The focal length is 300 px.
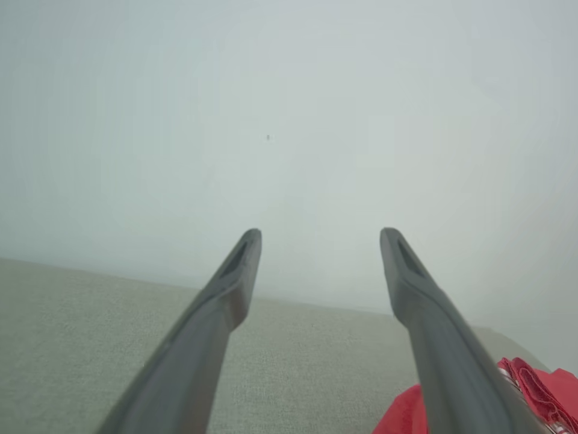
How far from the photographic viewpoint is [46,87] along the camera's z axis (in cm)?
48.5

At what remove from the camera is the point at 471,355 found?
57 mm

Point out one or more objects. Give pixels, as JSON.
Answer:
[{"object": "garment", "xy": [405, 415]}]

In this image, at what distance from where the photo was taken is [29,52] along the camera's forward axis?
18.51 inches

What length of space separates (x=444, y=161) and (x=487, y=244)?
10.91 inches

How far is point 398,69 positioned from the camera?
56.2cm

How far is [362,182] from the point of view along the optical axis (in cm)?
61.4

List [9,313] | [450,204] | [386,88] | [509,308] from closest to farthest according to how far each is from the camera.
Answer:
[9,313] < [386,88] < [450,204] < [509,308]

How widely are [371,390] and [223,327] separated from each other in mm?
338

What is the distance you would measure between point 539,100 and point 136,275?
959 millimetres

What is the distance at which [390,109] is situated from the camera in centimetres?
58.3

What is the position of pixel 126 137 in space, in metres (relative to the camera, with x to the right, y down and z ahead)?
(-0.274, -0.134, 0.522)

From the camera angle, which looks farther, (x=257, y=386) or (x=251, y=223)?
(x=251, y=223)

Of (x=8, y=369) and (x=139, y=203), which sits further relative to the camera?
(x=139, y=203)

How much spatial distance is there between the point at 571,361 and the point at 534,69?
1076mm

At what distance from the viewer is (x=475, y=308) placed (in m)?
0.767

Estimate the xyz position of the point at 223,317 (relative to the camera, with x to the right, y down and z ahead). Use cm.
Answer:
(-1.7, 2.7, 7.9)

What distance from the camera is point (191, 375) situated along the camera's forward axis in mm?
62
